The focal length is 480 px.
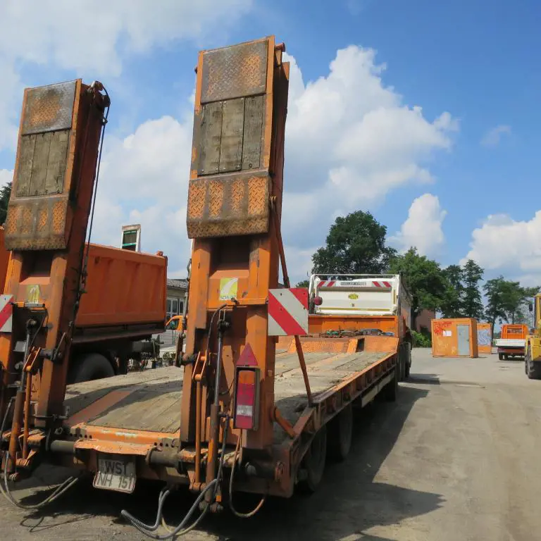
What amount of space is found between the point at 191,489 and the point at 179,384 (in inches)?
87.0

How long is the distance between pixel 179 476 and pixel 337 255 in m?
60.6

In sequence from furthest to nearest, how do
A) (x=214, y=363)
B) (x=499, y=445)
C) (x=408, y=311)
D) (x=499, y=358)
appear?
(x=499, y=358), (x=408, y=311), (x=499, y=445), (x=214, y=363)

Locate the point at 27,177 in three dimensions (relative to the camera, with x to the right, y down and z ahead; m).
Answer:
(-2.39, -0.92, 4.77)

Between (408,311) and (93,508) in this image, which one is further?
(408,311)

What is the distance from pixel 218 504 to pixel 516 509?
2881 mm

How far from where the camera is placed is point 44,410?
13.8 feet

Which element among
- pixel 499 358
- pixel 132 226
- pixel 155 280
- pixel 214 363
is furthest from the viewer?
pixel 499 358

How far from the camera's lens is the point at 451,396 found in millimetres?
10797

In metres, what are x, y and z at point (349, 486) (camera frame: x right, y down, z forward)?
(0.80, 2.21, 4.96)

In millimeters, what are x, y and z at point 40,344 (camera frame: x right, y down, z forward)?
(-2116, 677, 4457)

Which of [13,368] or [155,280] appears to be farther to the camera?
[155,280]

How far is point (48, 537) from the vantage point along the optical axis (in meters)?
3.60

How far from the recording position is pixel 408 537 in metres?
3.77

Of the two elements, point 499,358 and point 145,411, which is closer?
point 145,411

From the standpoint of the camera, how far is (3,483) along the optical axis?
4.72 meters

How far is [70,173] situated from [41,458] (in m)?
2.55

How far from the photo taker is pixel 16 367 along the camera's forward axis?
430 cm

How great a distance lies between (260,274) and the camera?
3.69 metres

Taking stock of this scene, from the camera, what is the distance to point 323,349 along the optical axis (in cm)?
946

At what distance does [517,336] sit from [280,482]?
88.0 ft

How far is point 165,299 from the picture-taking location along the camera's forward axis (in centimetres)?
1028

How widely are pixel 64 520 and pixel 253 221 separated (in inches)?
113
